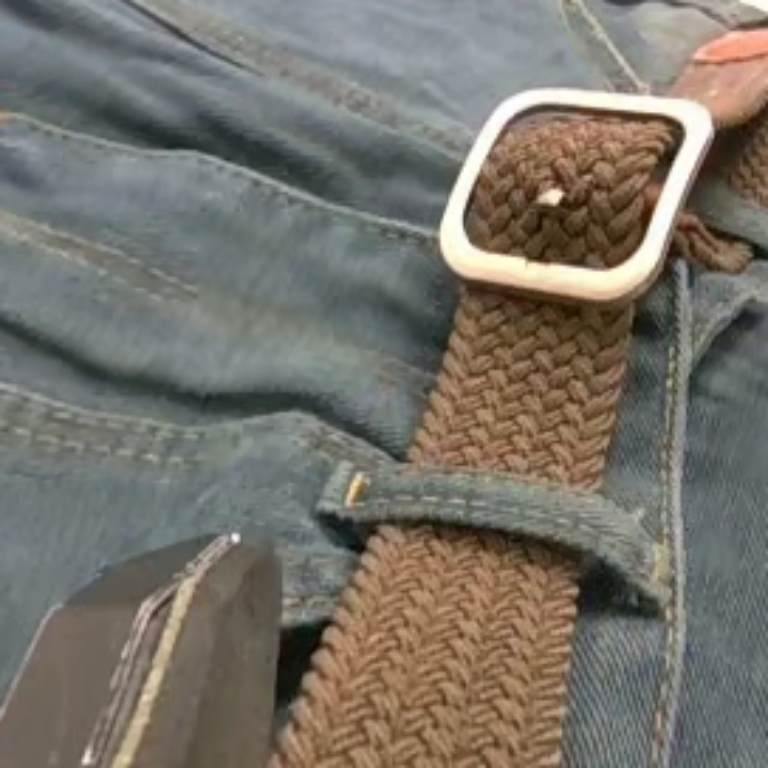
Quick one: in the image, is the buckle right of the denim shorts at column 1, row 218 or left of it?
right
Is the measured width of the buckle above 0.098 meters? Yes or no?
no
